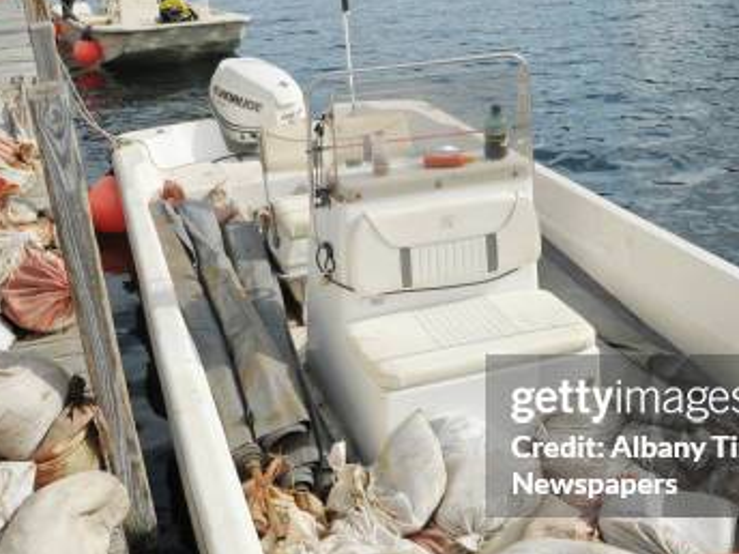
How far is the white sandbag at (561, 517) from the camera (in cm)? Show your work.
Endpoints: (526, 528), (597, 531)
Real size: about 27.3 cm
Size in pixels = sqrt((597 - 526)^2 + (531 - 528)^2) = 71 px
Focal length: about 890 px
Depth = focal length * real size / size in pixels = 890 * 27.3 / 71 = 342.2 cm
